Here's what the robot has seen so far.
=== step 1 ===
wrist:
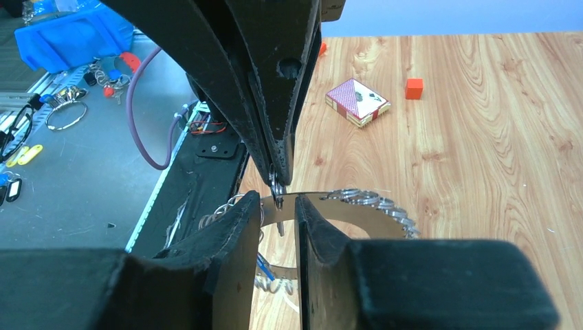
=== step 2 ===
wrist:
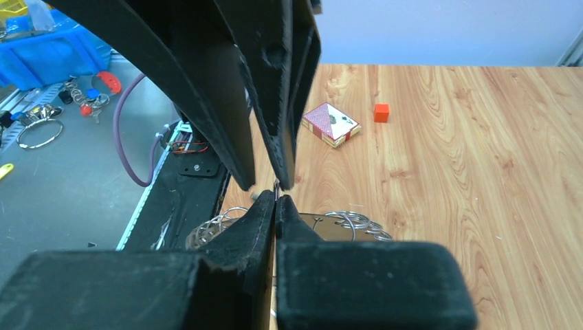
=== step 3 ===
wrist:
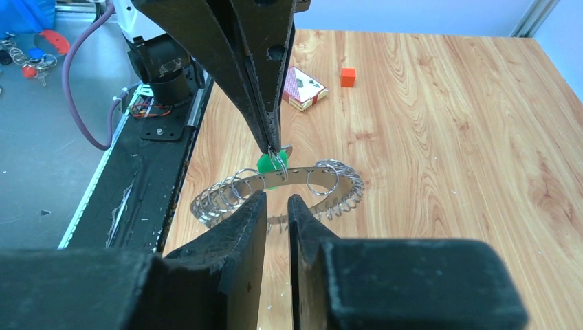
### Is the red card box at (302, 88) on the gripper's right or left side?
Right.

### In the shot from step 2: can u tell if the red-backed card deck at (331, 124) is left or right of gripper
Right.

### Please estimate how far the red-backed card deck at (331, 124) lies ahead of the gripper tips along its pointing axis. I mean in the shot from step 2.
Around 32.6 cm.

